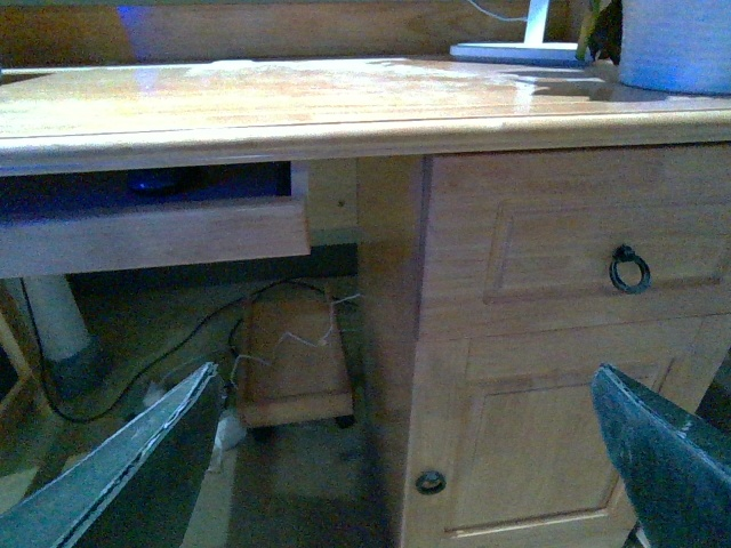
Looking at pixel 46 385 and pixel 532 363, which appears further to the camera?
pixel 46 385

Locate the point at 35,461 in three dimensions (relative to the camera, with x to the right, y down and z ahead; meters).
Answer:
(-0.695, 0.385, 0.949)

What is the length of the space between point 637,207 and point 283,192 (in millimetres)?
314

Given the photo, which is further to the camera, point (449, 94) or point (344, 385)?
point (344, 385)

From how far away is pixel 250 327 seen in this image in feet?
3.818

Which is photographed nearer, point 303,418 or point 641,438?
point 641,438

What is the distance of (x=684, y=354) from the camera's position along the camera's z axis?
0.531 metres

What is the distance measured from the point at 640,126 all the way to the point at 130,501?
41.2 centimetres

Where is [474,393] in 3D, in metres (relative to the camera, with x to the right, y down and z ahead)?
(0.124, 0.130, 0.517)

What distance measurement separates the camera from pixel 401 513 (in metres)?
0.628

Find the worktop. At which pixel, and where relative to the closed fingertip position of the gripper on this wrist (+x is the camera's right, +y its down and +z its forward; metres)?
(275, 109), offset (-0.084, -0.167, 0.284)

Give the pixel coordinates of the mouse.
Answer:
(152,184)

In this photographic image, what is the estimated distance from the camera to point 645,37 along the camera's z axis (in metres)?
0.439

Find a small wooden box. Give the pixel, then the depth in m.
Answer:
(291,360), 1.056 m

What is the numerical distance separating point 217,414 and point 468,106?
1.159 feet

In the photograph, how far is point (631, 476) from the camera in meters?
0.088

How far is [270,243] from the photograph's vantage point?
37.0 centimetres

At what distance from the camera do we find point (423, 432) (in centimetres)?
54.3

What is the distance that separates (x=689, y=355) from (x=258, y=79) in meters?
0.608

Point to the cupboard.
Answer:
[548, 378]

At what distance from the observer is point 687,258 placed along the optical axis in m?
0.449

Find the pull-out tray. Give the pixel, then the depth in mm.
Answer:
[150, 234], 347 mm
